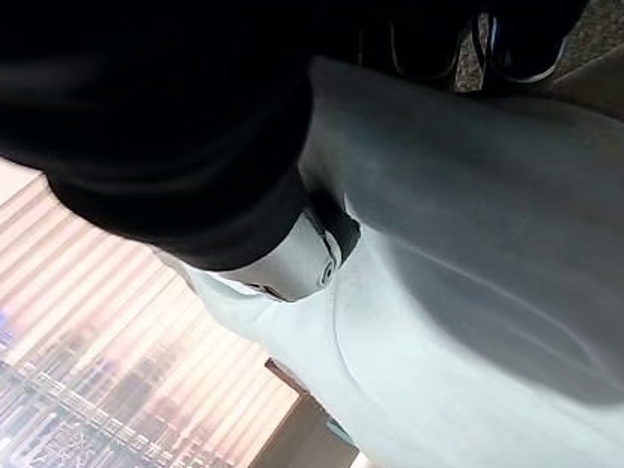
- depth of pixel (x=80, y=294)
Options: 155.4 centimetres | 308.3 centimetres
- 155.4 centimetres
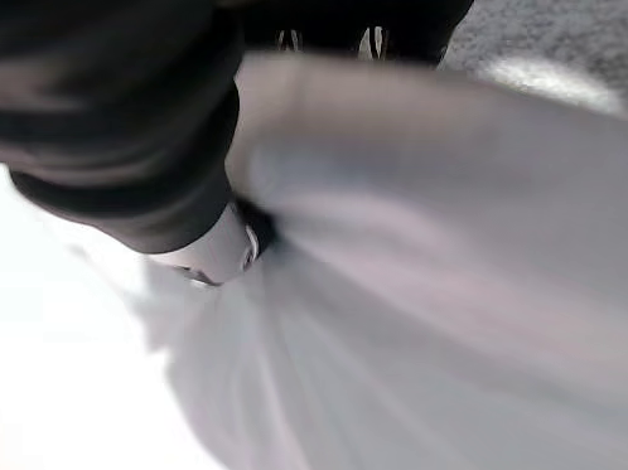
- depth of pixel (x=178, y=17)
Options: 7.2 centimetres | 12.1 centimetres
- 12.1 centimetres
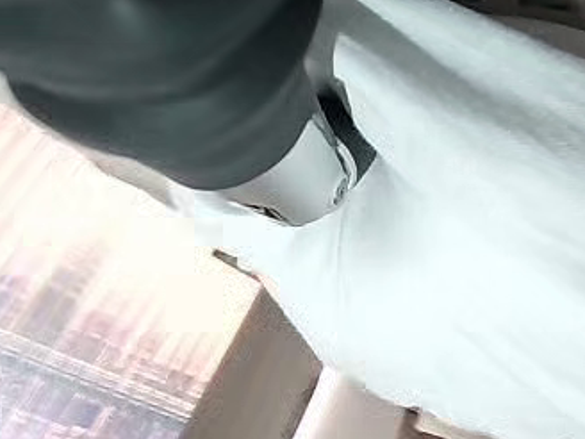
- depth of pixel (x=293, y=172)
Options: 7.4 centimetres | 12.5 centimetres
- 12.5 centimetres
